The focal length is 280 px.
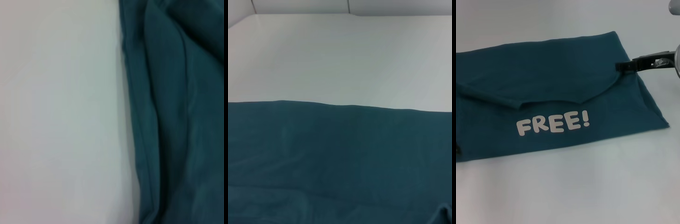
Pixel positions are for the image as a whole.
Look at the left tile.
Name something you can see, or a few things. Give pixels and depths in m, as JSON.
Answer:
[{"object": "shirt", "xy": [205, 117], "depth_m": 0.251}]

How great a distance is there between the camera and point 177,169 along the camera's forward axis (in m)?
0.22

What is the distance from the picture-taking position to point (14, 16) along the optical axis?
21.1 centimetres

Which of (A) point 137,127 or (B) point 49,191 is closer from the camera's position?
(B) point 49,191

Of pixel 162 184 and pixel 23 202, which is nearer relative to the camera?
pixel 23 202

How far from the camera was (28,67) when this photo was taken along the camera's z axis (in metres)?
0.20

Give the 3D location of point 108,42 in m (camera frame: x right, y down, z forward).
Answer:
(-0.003, -0.059, 0.242)

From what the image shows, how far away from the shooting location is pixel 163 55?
0.24m

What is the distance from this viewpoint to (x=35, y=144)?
190 mm

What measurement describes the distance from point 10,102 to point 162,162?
0.12 m

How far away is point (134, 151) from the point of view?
220mm

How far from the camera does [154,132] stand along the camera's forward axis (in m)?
0.23

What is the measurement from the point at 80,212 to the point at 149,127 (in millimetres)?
84

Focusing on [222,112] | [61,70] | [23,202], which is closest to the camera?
[23,202]

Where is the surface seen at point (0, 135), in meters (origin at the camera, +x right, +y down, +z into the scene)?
(-0.071, 0.015, 0.183)

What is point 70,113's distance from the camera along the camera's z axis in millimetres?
206

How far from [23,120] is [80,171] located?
5.2 cm

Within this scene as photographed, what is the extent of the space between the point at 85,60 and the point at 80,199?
0.11 metres
